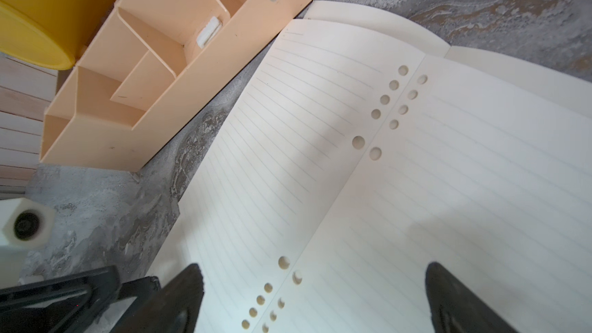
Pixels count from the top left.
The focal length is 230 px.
**Is the notebook within a radius of 0.2m around the gripper fingertips? Reply YES or NO.**
YES

**Is the page located at x=313, y=103 within a radius of 0.07m around the gripper fingertips? Reply YES or NO.**
NO

